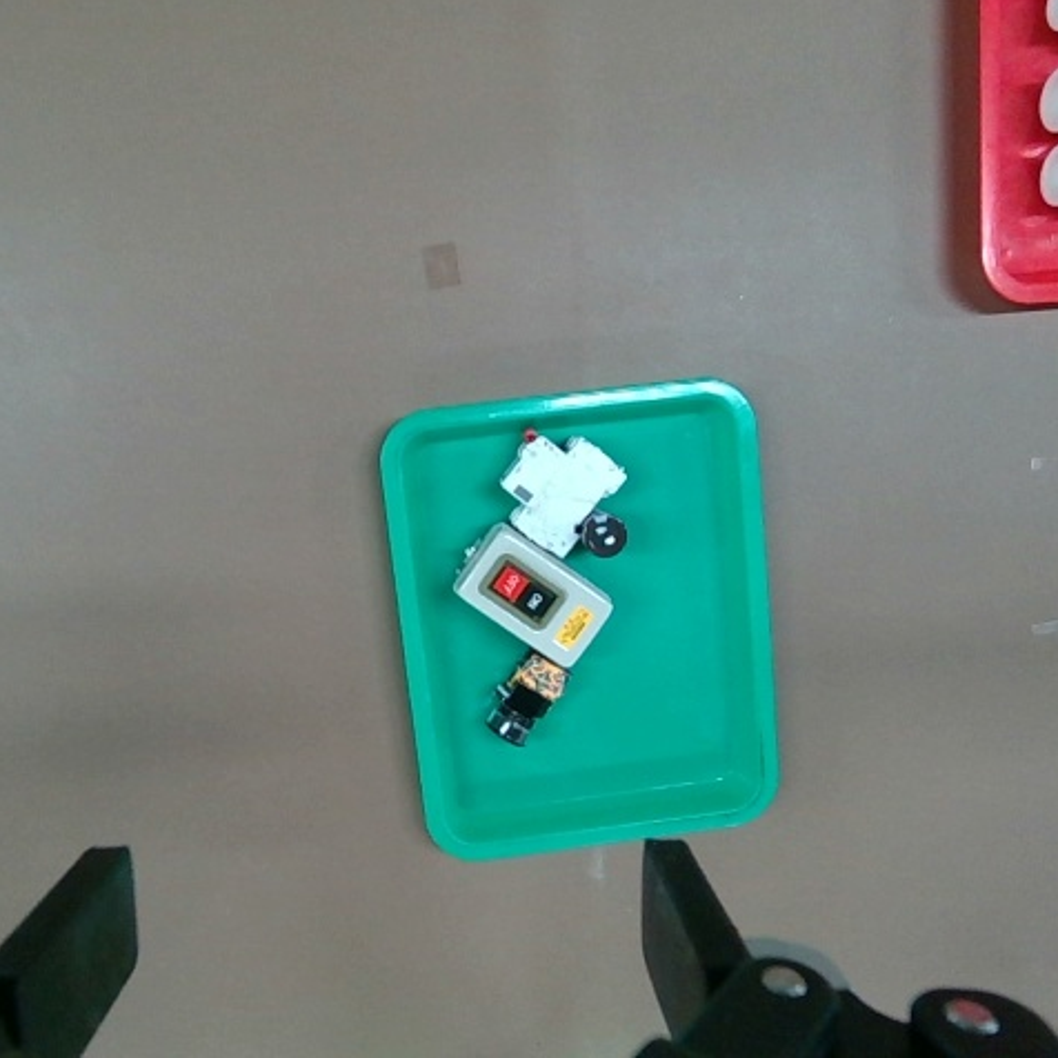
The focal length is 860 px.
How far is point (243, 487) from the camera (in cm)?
62.0
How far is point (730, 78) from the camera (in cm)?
59.5
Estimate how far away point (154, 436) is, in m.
0.61
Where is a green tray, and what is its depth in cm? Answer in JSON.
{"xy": [654, 745], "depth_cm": 65.6}
